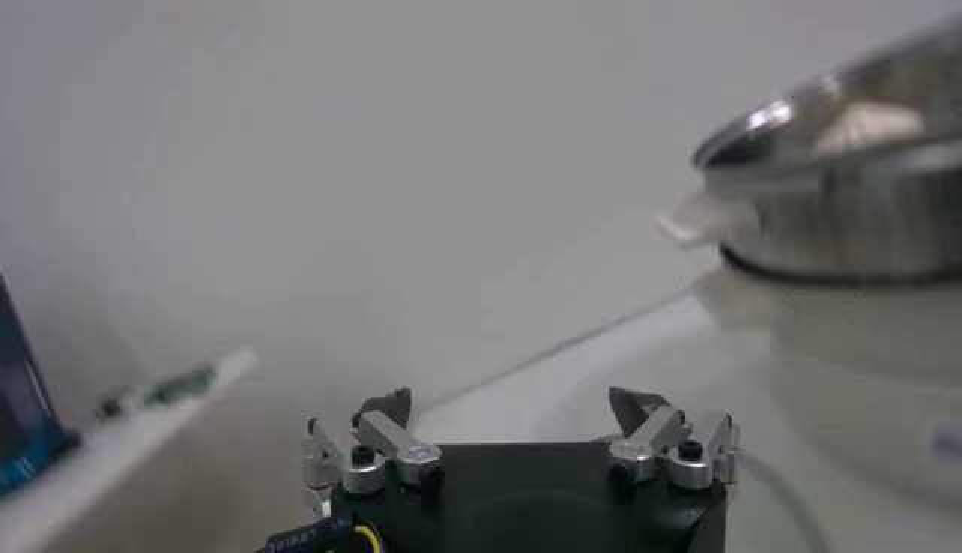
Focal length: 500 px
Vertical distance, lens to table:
286mm
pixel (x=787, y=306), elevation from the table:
129mm
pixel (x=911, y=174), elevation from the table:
199mm
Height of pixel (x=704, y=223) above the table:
191mm
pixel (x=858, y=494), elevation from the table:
0mm
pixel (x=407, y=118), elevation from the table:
369mm
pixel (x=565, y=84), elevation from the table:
318mm
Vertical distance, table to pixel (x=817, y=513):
0mm
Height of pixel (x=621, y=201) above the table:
154mm
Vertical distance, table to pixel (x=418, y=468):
223mm
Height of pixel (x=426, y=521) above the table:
218mm
